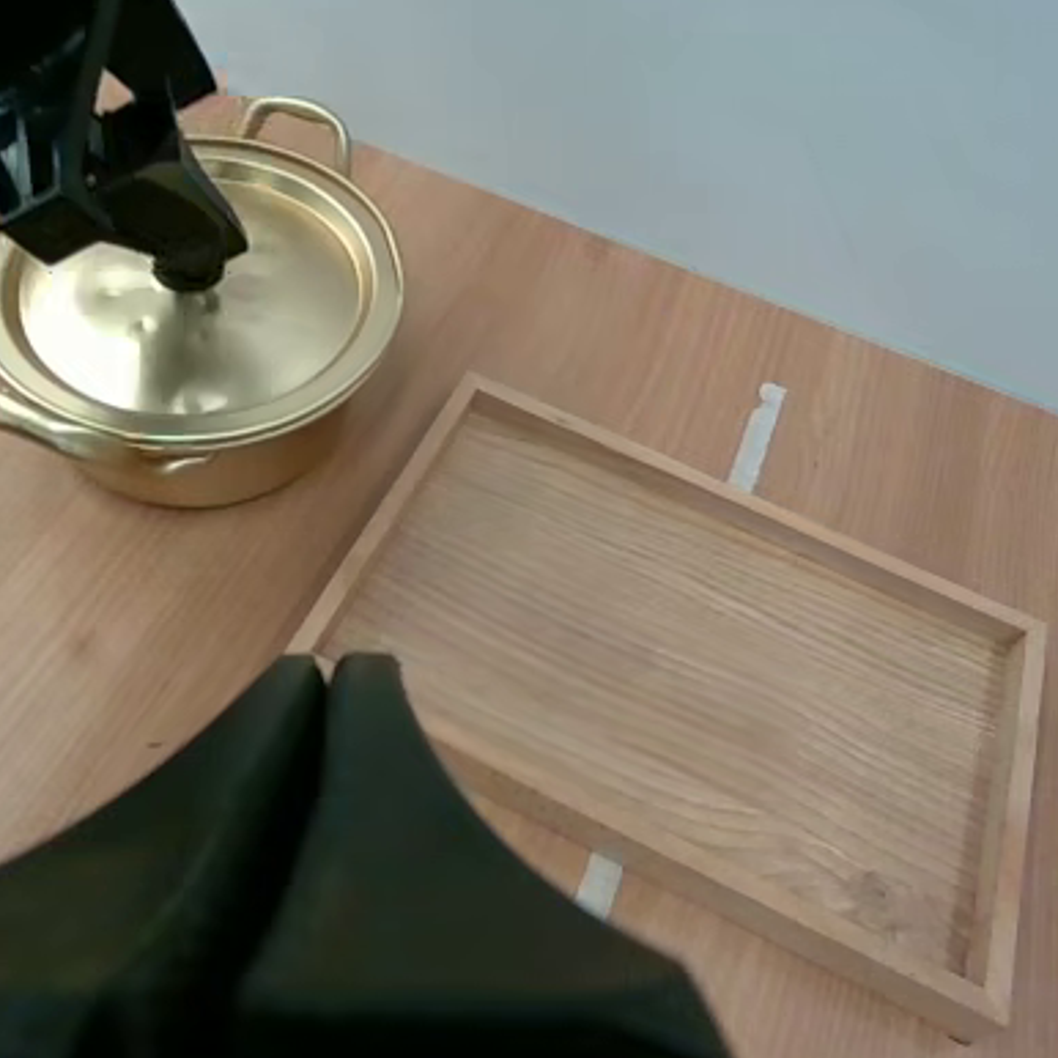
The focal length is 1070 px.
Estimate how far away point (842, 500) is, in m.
0.48
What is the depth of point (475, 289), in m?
0.54
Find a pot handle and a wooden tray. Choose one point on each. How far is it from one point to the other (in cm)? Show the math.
Pot handle: at (261, 108), depth ≈ 47.3 cm
Wooden tray: at (760, 711), depth ≈ 39.9 cm
Difference across the image ≈ 32.0 cm
Depth difference = 47.3 - 39.9 = 7.4 cm
Distance = sqrt(difference across the image^2 + depth difference^2) = sqrt(32.0^2 + 7.4^2) = 32.8 cm
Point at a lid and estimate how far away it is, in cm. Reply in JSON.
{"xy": [132, 360], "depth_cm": 39.0}
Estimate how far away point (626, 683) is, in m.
0.40
